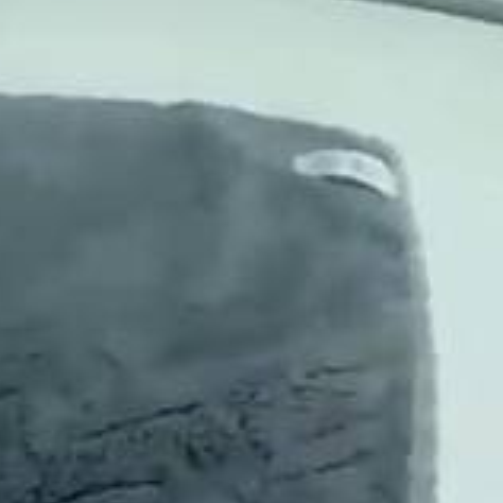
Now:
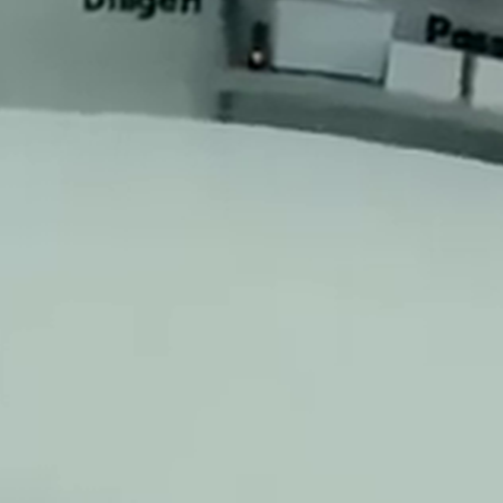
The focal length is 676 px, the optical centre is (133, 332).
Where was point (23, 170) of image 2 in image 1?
[172, 13]
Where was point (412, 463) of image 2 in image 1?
[448, 124]
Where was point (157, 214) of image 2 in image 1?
[279, 34]
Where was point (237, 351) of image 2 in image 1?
[344, 83]
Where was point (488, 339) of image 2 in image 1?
[502, 98]
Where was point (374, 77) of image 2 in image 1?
out of view
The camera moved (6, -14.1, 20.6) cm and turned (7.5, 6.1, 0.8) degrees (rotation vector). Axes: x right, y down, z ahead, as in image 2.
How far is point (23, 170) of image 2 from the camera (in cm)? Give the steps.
Same point in image 1: (172, 13)
Lens distortion: too large to triangulate
Depth by eye ~ 61.9 cm
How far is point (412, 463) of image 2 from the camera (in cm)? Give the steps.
Same point in image 1: (448, 124)
Lens distortion: too large to triangulate
Depth by eye ~ 24.6 cm
